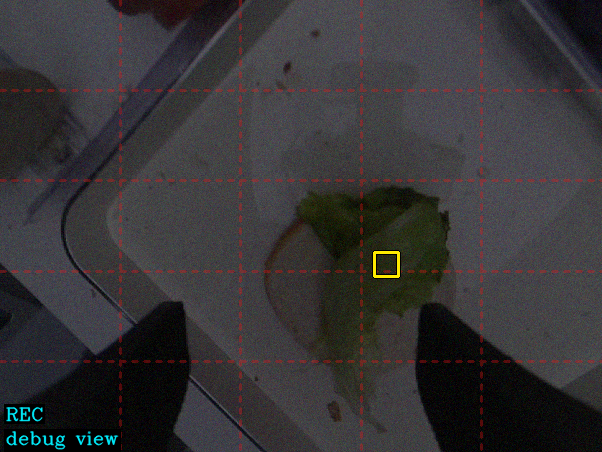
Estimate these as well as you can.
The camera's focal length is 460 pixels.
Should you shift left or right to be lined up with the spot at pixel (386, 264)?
right
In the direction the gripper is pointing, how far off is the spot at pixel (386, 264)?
2.8 in
